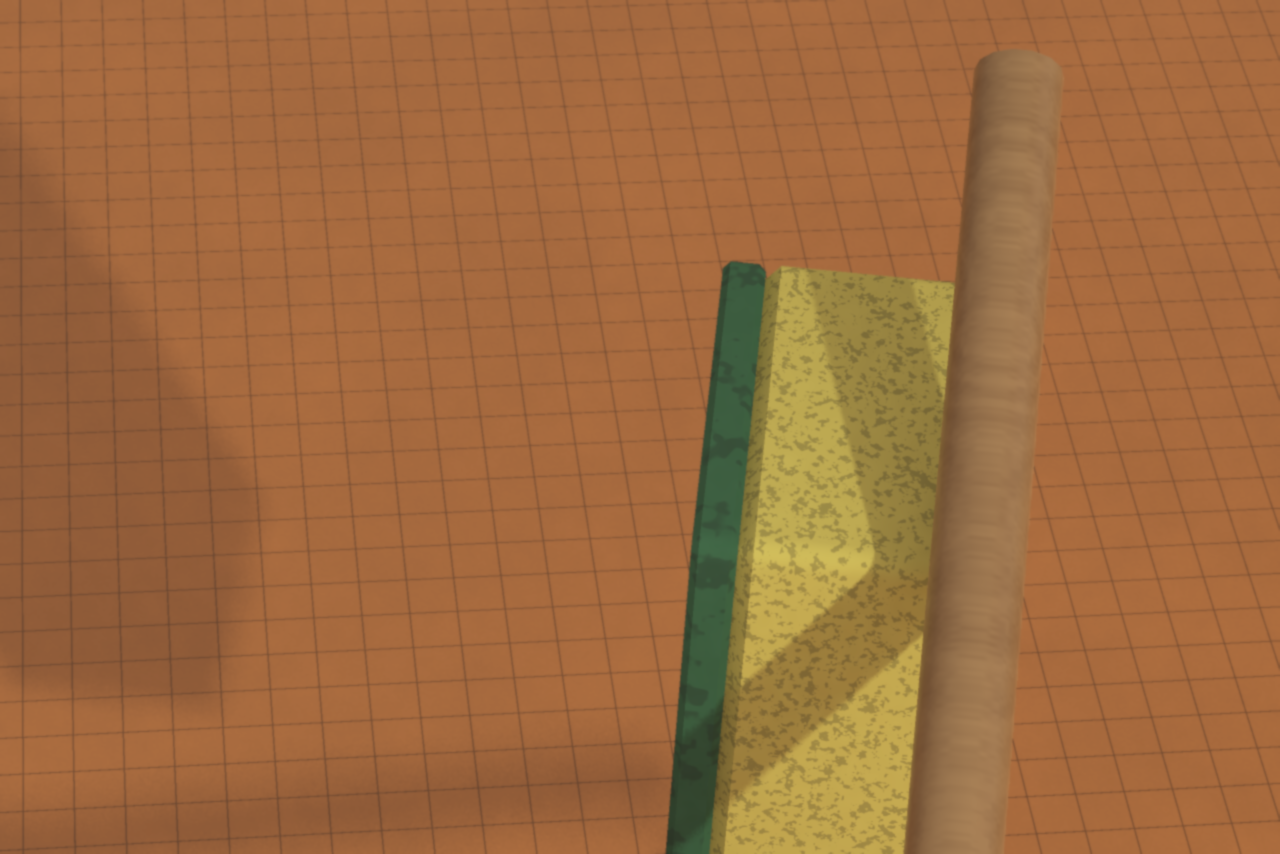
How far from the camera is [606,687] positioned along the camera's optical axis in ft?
2.72

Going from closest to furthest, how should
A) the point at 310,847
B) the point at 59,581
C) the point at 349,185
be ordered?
the point at 310,847
the point at 59,581
the point at 349,185

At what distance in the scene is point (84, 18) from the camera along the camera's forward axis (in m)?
0.99

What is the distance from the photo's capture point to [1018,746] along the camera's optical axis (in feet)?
2.70

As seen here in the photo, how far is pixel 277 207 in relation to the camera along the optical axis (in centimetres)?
94.0

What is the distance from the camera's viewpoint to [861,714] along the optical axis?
0.52 m

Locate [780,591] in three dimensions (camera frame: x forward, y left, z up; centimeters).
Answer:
(50.7, -1.8, -2.1)

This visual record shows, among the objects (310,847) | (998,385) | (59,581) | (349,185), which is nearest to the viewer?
(998,385)

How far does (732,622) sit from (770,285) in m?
0.05

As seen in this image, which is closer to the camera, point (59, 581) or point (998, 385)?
point (998, 385)

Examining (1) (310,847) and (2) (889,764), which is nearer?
(2) (889,764)

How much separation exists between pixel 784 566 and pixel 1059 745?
13.01 inches

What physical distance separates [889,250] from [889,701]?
16.91 inches

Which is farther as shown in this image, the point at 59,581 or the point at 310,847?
the point at 59,581

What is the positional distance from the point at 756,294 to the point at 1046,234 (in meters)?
0.05

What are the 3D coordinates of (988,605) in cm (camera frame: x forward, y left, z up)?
(48.5, -4.3, -2.2)

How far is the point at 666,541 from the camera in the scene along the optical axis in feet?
2.83

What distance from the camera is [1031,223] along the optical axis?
1.677 ft

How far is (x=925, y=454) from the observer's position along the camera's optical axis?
51.8 cm

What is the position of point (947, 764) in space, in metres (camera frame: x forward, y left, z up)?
(0.475, -0.037, -0.040)

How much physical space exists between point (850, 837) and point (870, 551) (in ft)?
0.17

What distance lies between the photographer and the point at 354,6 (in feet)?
3.28
